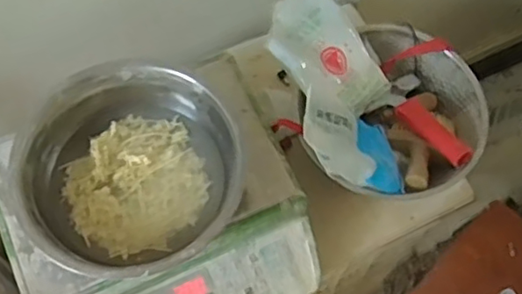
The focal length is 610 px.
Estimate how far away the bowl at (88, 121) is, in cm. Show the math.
Edges: (10, 170), (244, 170)
True span ≈ 25.9 cm
Span in the image = 244 − 10 = 234 px
Distance = focal length × true span / span in the image = 610 × 25.9 / 234 = 67.5 cm
